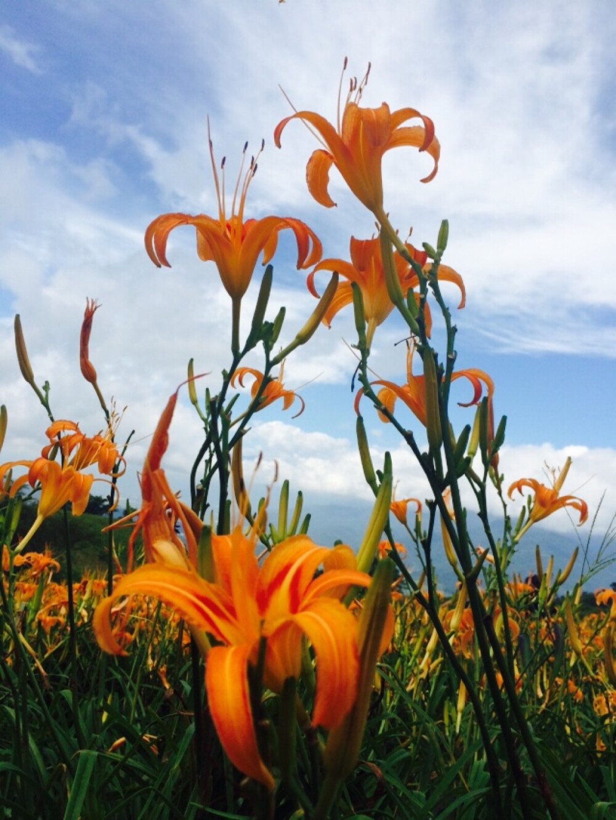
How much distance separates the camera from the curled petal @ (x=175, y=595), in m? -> The depth is 0.327 m.
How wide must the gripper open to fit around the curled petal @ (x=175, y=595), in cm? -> I'd estimate 2.1 cm.
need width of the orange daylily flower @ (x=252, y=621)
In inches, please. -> Close to 3.8 in.
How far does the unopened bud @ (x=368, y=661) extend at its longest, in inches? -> I'd say 3.3 in.
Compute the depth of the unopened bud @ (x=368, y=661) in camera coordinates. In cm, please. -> Estimated at 31.5 cm.
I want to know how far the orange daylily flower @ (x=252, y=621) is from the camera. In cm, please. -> Roughly 34.3 cm.
